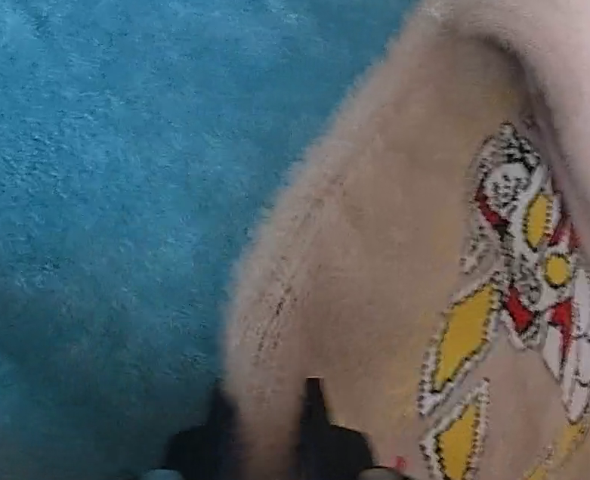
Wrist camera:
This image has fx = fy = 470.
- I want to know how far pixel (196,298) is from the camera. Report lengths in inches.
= 5.1
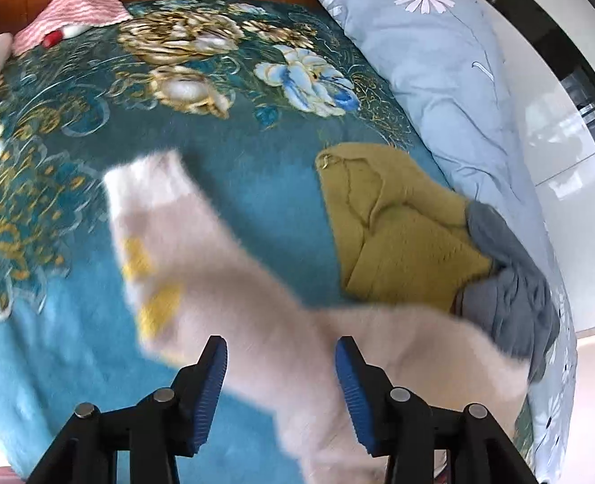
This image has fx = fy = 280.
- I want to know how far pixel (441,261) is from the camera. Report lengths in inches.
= 11.5
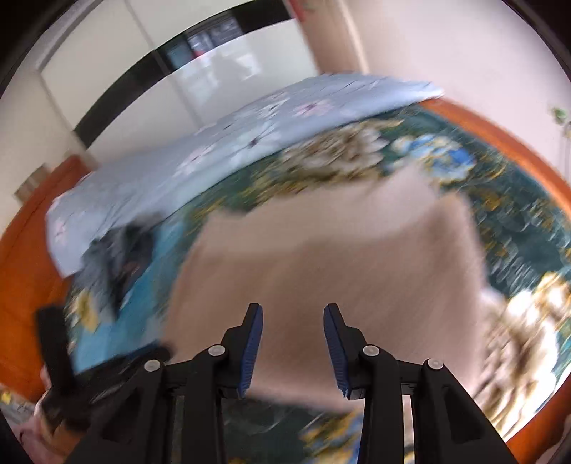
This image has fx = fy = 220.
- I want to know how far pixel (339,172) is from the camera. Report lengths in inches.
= 17.1
